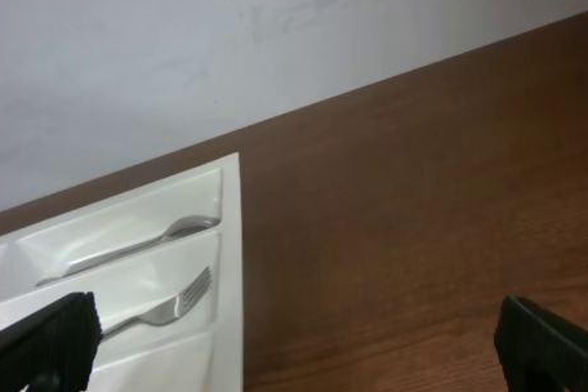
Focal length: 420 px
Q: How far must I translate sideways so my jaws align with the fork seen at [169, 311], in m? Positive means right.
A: -0.104
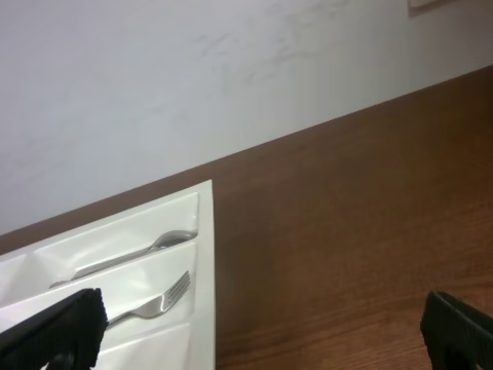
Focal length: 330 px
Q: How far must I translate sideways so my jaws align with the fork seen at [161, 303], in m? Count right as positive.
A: -0.104
